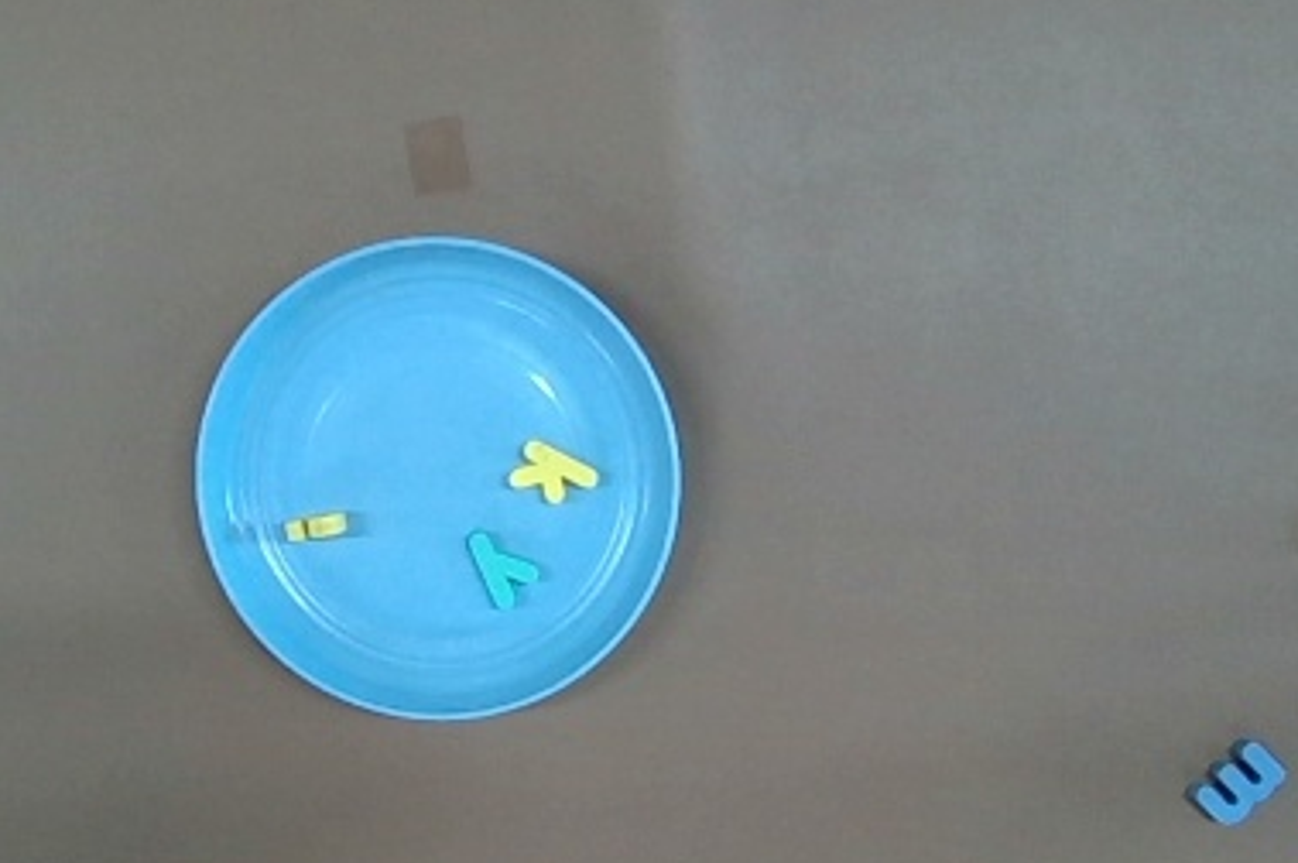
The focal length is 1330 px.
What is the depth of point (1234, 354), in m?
0.56
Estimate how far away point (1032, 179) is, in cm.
55.2
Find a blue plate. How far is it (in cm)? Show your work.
Pixel: (440, 481)
Edges: (196, 479), (683, 479)
Size in the image = 683 − 196 = 487 px
True size ≈ 19.8 cm
Depth = focal length × true size ÷ size in the image = 1330 × 19.8 ÷ 487 = 54.1 cm
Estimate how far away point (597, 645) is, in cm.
55.5
